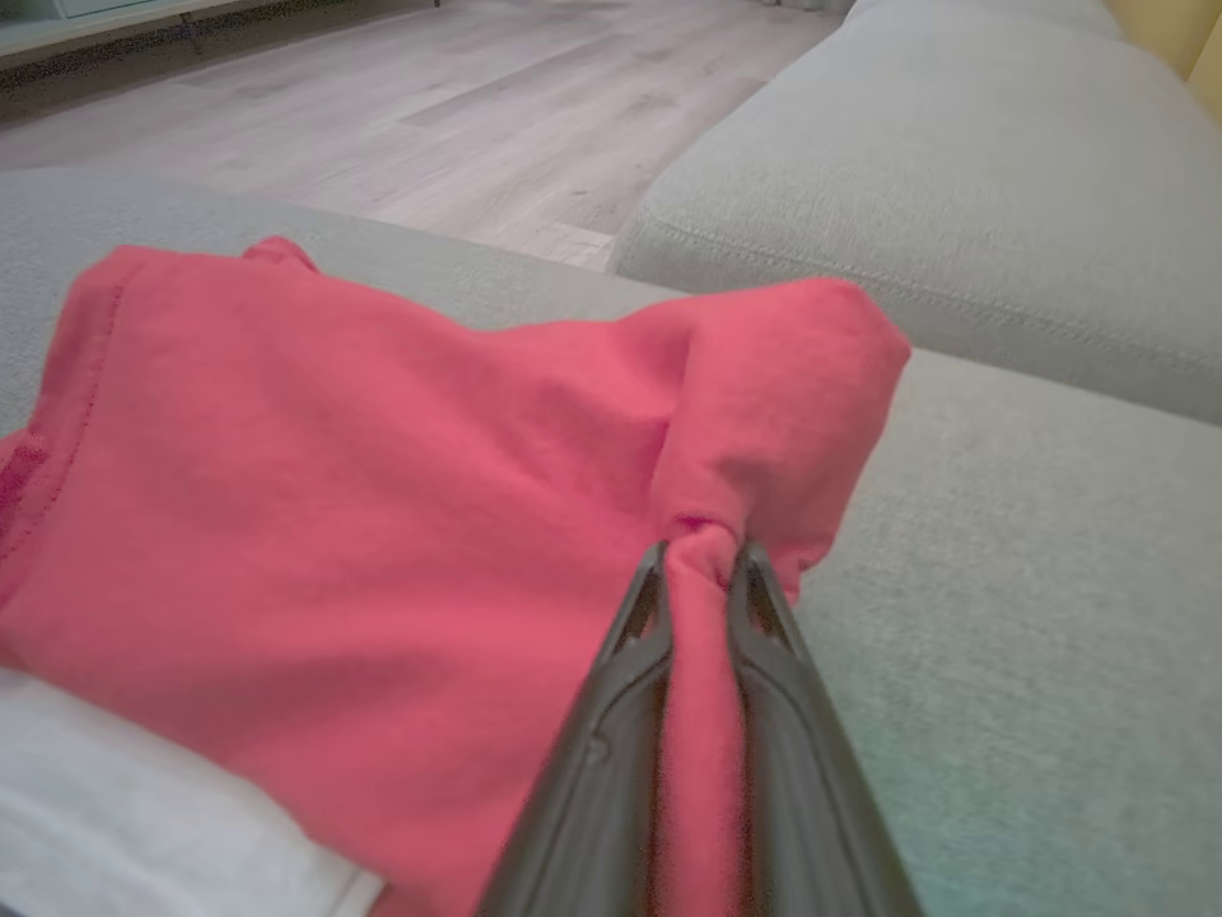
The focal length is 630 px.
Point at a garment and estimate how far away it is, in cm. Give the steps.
Pixel: (318, 511)
Edge pixels: (363, 865), (405, 301)
Size in pixels = sqrt((405 - 363)^2 + (865 - 301)^2) = 566 px
Real size ≈ 10.9 cm
Depth = focal length * real size / size in pixels = 630 * 10.9 / 566 = 12.1 cm
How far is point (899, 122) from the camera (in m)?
0.53
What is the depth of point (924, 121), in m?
0.53
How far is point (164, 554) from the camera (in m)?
0.12
